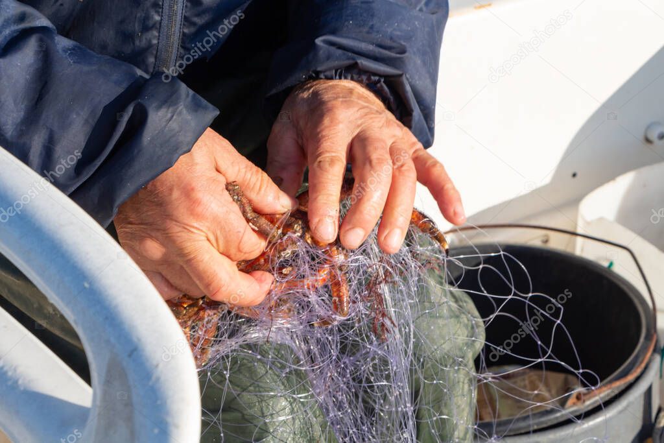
- From this vantage point, how far off is the spot at pixel x=321, y=179? A rough figure will do.
- 0.58 metres.
- Range to the black plastic bucket at x=583, y=316? A rough figure will do.
- 0.94 metres.
- Can you tell how far the spot at pixel x=552, y=52 is from the camera? A rough figure will do.
- 1.00 metres.
- Distance, the spot at pixel x=552, y=52 to the black plastic bucket at x=583, y=316? A rough figure will do.
- 0.28 metres.
- what depth is the spot at pixel x=60, y=231 at
A rough figure will do.
- 0.43 metres.
